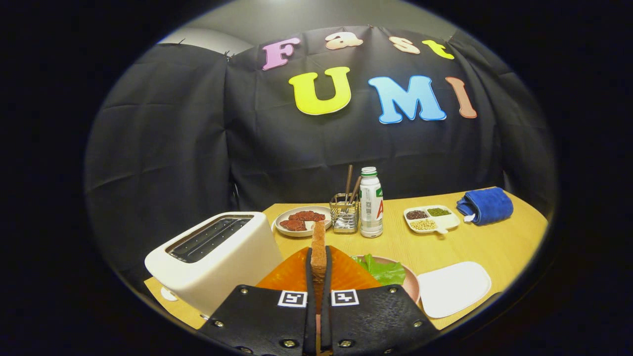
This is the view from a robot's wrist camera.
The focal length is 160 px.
Q: What's the depth to the white bottle at (371, 202)? Use a full sentence.
A: From where the picture was taken, the white bottle at (371, 202) is about 37.2 cm away.
Q: Quick sanity check: pixel (245, 249) more than 37 cm out from the camera? Write 1 for yes and 0 for no.
A: 0
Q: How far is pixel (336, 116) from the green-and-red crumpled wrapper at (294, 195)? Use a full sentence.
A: This image doesn't seem to have a green-and-red crumpled wrapper in it.
Q: leafy greens visible? Write 1 for yes and 0 for no.
A: 1
Q: Find the white toaster. Give the pixel, then the depth in centimeters.
A: (215, 255), 12.9 cm
